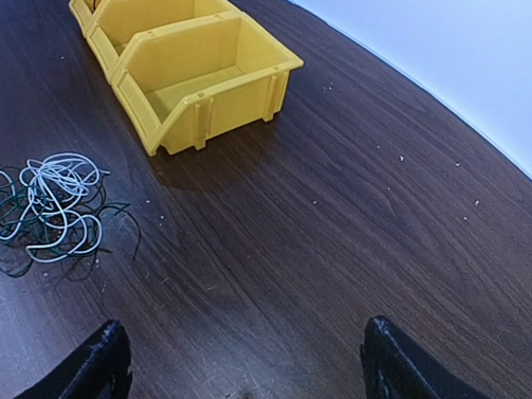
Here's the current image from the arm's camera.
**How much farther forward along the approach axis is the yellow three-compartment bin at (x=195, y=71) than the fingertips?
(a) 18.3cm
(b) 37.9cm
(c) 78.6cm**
b

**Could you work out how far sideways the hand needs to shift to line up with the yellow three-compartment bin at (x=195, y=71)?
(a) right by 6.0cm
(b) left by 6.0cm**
b

